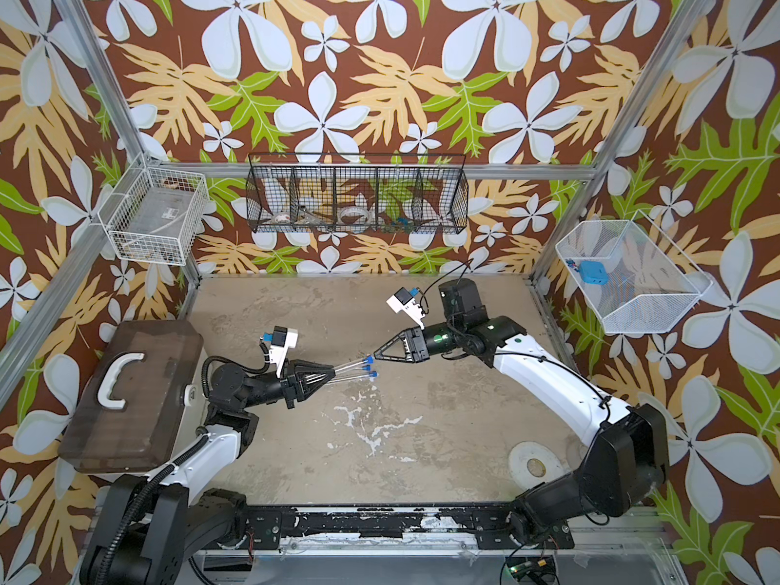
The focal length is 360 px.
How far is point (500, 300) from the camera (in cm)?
119.0
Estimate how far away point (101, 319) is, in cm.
80.6
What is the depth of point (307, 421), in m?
0.914
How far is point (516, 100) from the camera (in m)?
0.833
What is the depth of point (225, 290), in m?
1.209
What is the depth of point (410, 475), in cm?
82.8
